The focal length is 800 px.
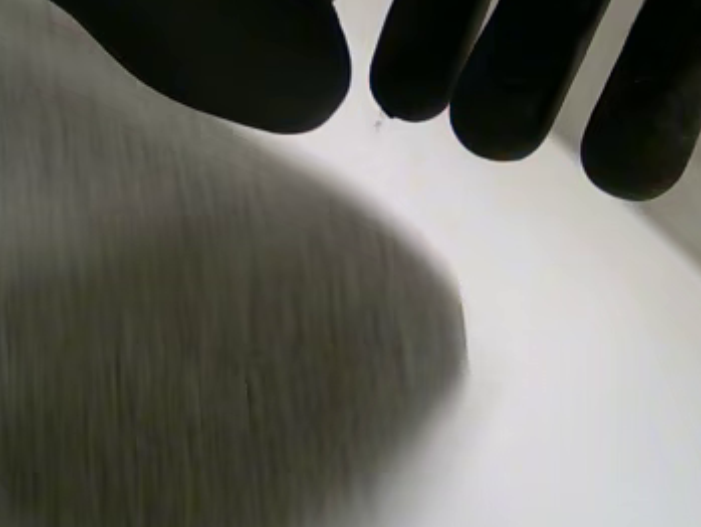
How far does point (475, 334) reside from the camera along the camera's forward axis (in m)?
0.414

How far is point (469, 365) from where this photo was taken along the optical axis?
39.8cm

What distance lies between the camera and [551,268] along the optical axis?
1.608 feet

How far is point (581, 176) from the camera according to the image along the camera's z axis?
0.597 metres

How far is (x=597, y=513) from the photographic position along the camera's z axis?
37.4 cm

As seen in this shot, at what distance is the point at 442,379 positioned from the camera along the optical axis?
15.05 inches

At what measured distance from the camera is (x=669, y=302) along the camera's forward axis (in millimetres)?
541

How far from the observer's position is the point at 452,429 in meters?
0.366
